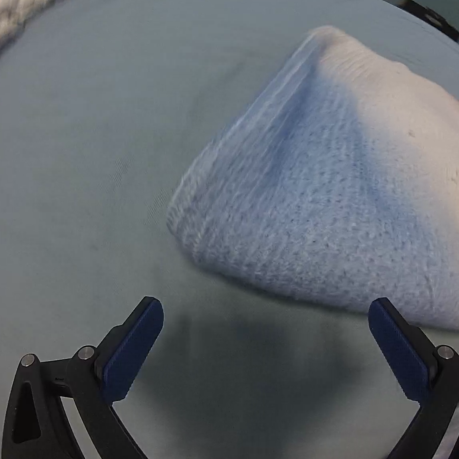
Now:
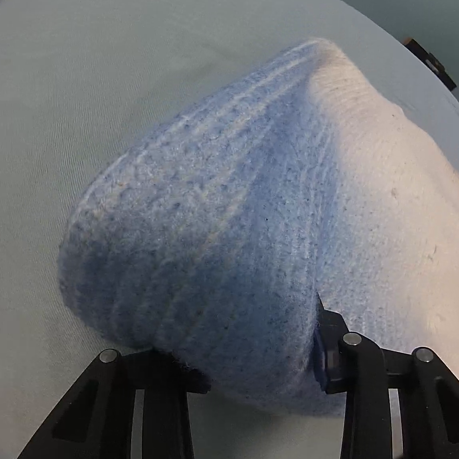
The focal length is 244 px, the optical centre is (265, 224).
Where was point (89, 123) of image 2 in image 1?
[158, 123]
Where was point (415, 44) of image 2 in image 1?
[411, 2]
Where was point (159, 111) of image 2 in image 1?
[213, 105]
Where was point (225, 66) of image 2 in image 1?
[252, 62]
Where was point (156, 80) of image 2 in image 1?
[202, 83]
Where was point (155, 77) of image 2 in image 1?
[200, 81]
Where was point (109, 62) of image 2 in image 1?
[156, 77]
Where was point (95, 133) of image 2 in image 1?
[167, 129]
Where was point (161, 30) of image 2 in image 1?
[188, 45]
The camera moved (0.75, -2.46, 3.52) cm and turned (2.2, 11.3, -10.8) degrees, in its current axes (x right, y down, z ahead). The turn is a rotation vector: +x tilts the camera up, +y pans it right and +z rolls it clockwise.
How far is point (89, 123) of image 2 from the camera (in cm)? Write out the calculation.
In image 1: (158, 123)
Lens distortion: too large to triangulate
Depth: about 9.6 cm
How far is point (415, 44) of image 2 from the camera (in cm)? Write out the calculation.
In image 1: (411, 2)
Lens distortion: too large to triangulate
Depth: about 97.4 cm
